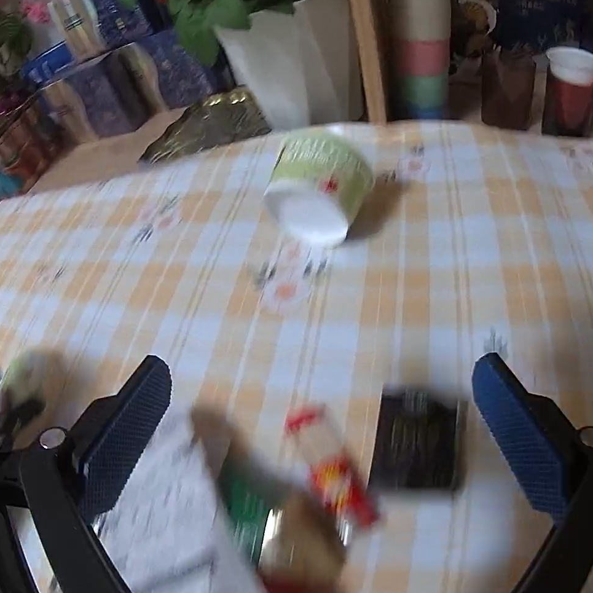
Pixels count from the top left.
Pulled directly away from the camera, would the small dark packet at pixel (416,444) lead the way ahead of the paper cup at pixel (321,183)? no
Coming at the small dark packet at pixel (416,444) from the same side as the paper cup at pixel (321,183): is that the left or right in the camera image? left
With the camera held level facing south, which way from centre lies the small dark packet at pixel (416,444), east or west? west
